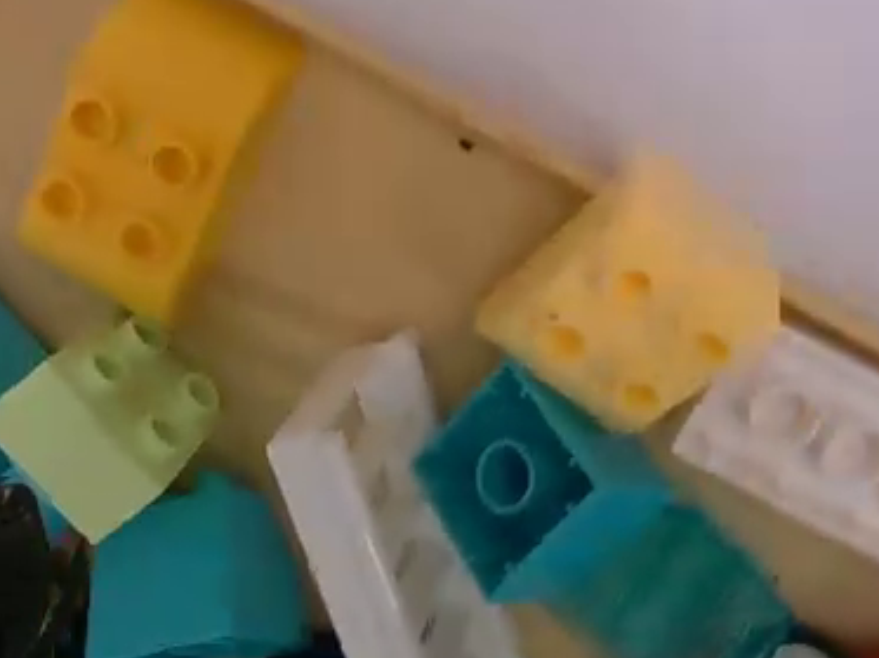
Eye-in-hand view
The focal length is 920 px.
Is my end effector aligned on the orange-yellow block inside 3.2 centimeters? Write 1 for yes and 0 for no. 0
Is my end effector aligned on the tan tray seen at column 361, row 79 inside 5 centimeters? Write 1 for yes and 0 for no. 1
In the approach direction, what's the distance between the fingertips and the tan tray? Something like 9.6 centimeters.
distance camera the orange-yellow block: It's 16.1 centimeters away.
